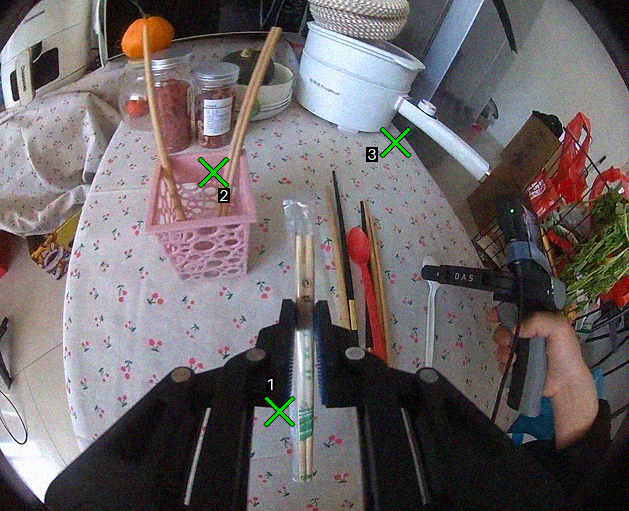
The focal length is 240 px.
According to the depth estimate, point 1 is 177 mm from the camera.
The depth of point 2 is 189 mm.
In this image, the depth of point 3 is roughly 453 mm.
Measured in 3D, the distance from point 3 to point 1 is 509 mm.
